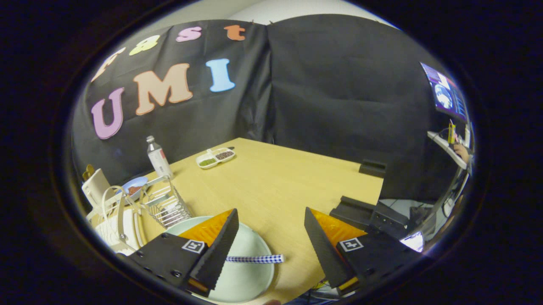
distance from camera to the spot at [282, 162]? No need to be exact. The spot at [282, 162] sits about 46 cm away.
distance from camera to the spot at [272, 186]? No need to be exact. The spot at [272, 186] sits about 34 cm away.
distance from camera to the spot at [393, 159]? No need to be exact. The spot at [393, 159] sits about 63 cm away.
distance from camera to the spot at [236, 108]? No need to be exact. The spot at [236, 108] sits about 86 cm away.
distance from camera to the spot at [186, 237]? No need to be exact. The spot at [186, 237] sits about 7 cm away.
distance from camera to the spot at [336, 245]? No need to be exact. The spot at [336, 245] sits about 7 cm away.
